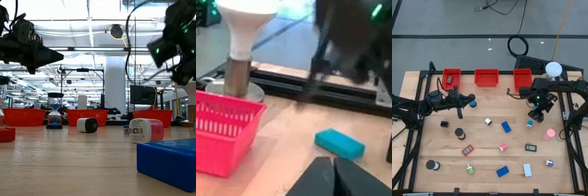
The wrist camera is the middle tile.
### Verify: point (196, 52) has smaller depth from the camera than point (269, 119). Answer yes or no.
No

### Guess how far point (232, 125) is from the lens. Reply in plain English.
The depth of point (232, 125) is 0.50 m.

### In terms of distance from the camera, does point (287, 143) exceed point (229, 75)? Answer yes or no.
No

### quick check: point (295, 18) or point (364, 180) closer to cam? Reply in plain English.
Between point (295, 18) and point (364, 180), the lens is nearest to point (364, 180).

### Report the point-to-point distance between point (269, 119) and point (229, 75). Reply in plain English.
From point (269, 119) to point (229, 75) it is 0.10 m.

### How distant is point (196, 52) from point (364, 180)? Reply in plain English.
The 3D distance between point (364, 180) and point (196, 52) comes to 3.78 m.

